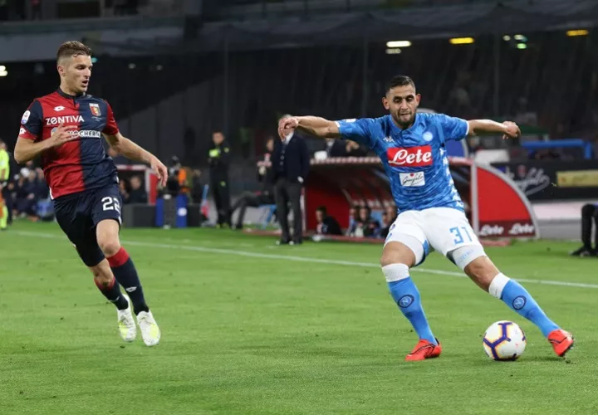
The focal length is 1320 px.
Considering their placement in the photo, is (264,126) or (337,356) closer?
(337,356)

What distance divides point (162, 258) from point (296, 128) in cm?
1192

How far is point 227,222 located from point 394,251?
21008 mm

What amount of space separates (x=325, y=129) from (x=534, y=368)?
216 cm

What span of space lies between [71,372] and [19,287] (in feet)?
23.9

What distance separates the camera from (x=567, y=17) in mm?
35000

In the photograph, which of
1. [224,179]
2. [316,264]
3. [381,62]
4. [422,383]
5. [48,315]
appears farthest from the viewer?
[381,62]

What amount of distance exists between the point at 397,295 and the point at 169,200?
21961 mm

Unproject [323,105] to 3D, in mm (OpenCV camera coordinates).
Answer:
(797, -3309, 43031)

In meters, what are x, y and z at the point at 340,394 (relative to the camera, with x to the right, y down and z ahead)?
(0.23, 1.06, 7.46)

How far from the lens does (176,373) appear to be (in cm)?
852

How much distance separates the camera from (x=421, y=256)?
926 cm

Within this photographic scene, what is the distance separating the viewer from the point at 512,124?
30.0ft

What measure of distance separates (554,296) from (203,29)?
3198cm

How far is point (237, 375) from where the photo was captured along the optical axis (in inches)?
329

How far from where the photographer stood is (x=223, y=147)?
3075cm

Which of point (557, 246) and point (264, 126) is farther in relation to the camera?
point (264, 126)

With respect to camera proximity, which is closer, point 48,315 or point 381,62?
point 48,315

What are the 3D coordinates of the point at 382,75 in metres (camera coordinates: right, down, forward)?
(2.60, -4.09, 41.16)

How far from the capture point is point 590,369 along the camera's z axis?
8.27 meters

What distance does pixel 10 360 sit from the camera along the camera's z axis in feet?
30.3

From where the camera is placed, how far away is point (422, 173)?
9.31 meters

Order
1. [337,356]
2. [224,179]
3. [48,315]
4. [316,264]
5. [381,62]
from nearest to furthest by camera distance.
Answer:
1. [337,356]
2. [48,315]
3. [316,264]
4. [224,179]
5. [381,62]
